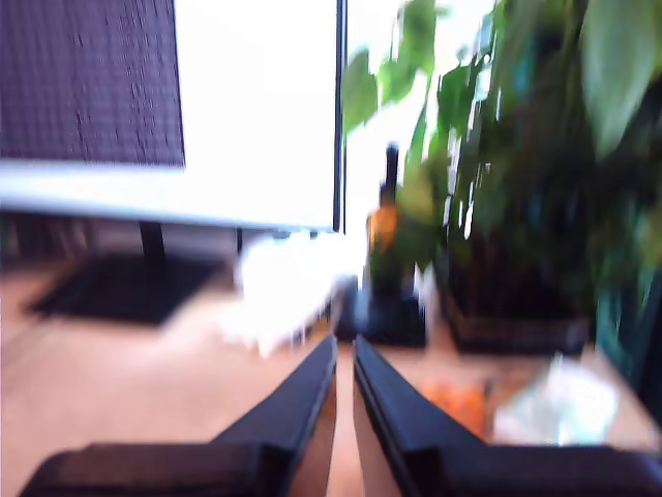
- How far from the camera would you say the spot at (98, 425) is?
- About 38.6 centimetres.
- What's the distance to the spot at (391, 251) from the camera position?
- About 53.1 centimetres.
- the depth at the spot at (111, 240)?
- About 69.1 centimetres.
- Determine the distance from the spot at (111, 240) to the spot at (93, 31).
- About 32.9 centimetres.
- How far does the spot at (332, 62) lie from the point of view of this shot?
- About 41.1 centimetres.
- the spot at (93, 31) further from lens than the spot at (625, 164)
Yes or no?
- Yes.
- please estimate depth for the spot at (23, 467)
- About 34.5 centimetres.
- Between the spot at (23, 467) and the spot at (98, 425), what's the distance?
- About 5.7 centimetres.
